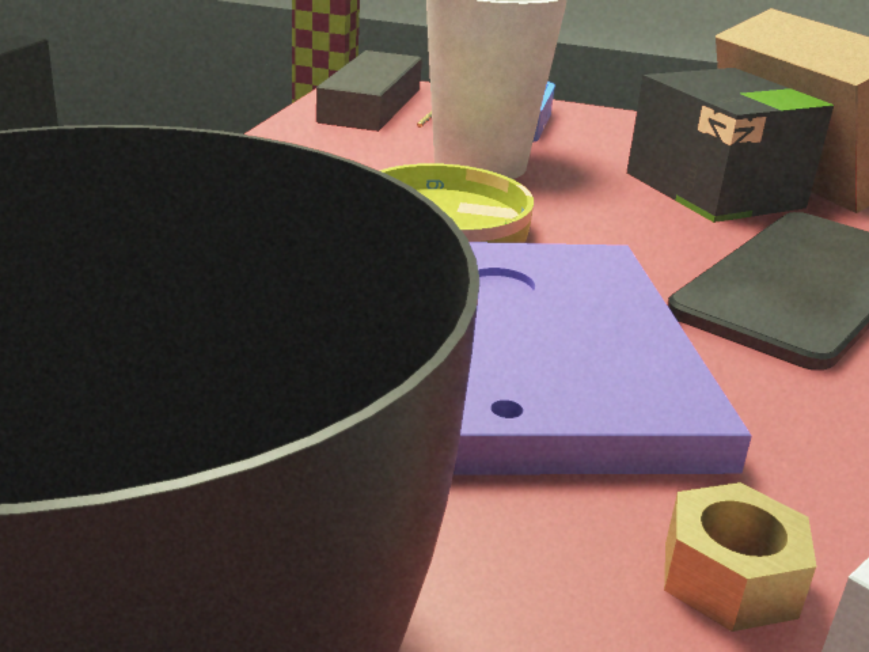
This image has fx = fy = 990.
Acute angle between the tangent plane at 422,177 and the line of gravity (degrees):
2
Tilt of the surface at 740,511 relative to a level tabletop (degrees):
90
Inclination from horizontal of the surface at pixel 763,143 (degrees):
90
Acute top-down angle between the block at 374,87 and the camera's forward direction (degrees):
12
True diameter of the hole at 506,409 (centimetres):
1.2
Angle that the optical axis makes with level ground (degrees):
29
